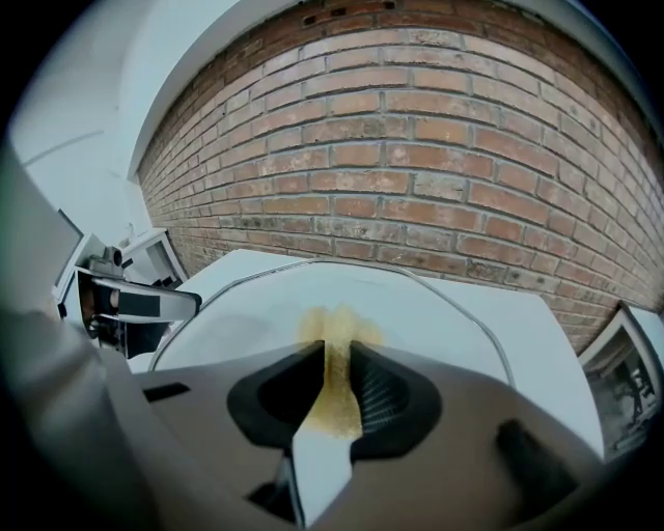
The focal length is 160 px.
Judging by depth only, is the point at (442,232) nearer to the viewer than the point at (315,219)? yes
Judging by depth only, is the point at (246,285) nearer to the viewer than the point at (374,218)? yes
Judging by depth only, is the point at (341,184) nearer to the viewer than the point at (293,309)? no
Looking at this photo, what's the depth of the point at (329,281)? about 286 millimeters
